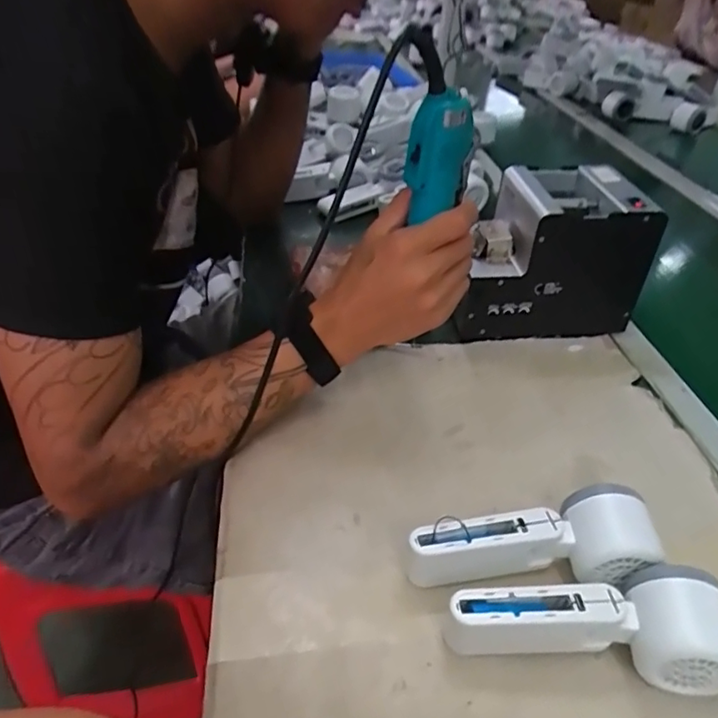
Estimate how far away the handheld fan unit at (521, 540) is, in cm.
38.5
